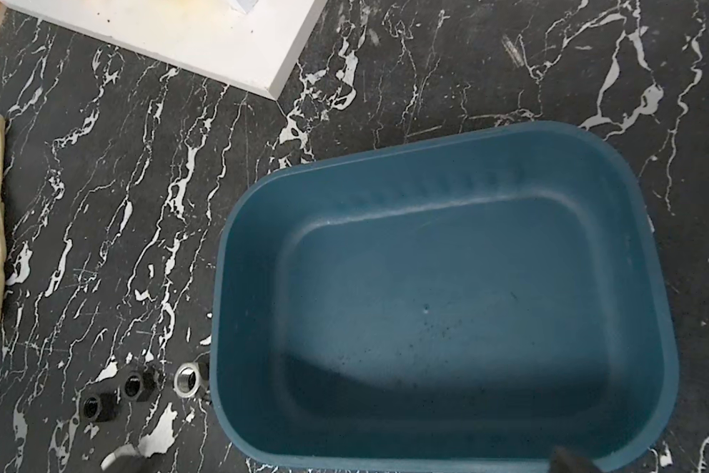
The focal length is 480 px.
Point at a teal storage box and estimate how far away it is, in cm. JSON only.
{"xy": [427, 303], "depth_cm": 31.8}
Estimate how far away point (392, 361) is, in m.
0.315
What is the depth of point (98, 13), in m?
0.536
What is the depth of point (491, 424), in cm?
28.3
